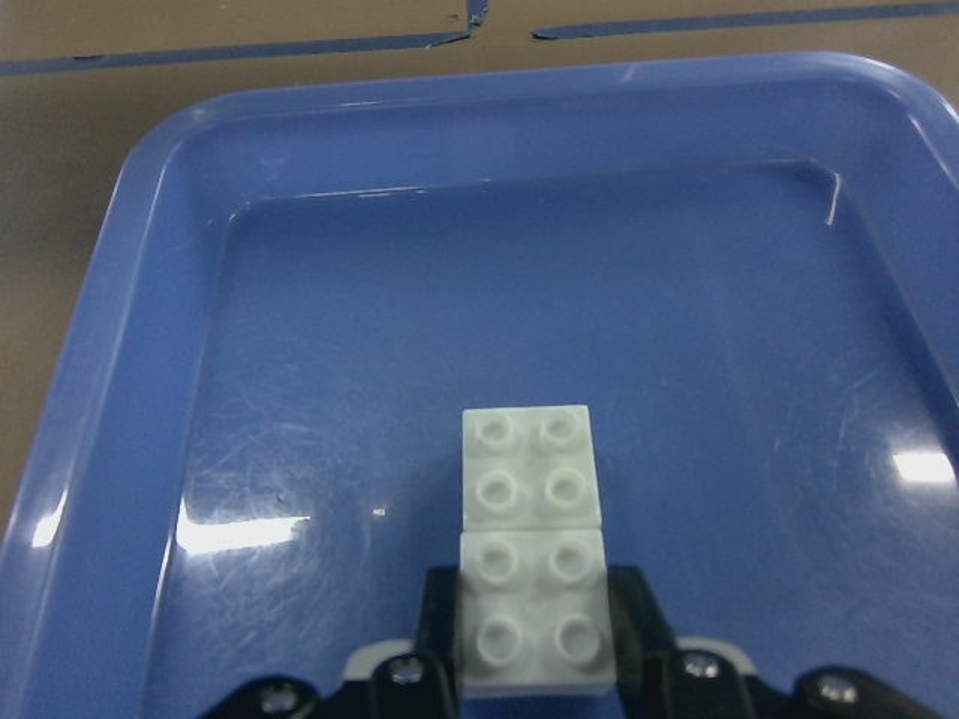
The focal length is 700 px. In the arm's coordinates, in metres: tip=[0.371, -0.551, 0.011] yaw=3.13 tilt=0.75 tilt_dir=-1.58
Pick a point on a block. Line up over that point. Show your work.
Block: pixel (528, 456)
Spot straight below the gripper: (533, 610)
Error right in the picture: about 0.001 m
Error up in the picture: about 0.033 m
Picture right, in the arm's axes = (cos(yaw), sin(yaw)) = (cos(3.13), sin(3.13)) = (-1.000, 0.012)
Picture up, in the arm's axes = (-sin(yaw), cos(yaw)) = (-0.012, -1.000)
Move = error right * picture right + error up * picture up = 0.001 * (-1.000, 0.012) + 0.033 * (-0.012, -1.000) = (-0.001, -0.033) m
New position = tip + move = (0.371, -0.551) + (-0.001, -0.033) = (0.370, -0.584) m
Length of the move = sqrt((-0.001)^2 + (-0.033)^2) = 0.033 m
Already lined up (within 0.02 m)? 0.033 >= 0.02, so no
